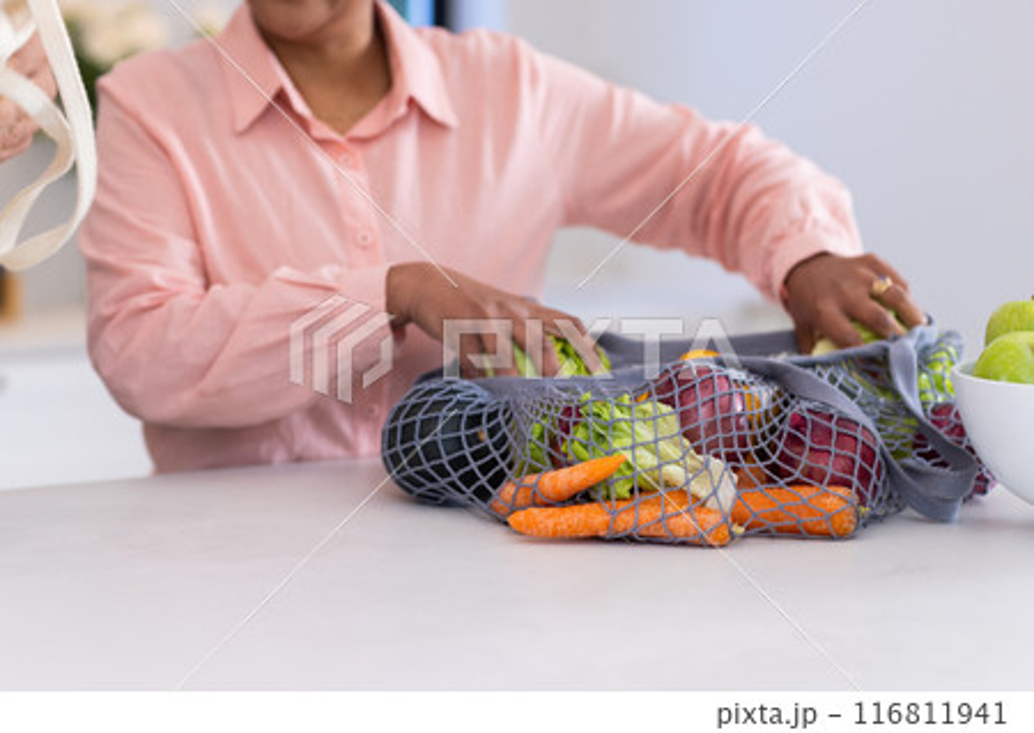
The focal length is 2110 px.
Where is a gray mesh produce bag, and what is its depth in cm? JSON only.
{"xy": [699, 442], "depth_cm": 157.3}
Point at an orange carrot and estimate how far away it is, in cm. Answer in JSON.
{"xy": [628, 520], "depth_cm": 157.1}
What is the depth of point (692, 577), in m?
1.495
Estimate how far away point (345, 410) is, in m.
2.133
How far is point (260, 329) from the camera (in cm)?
189.3
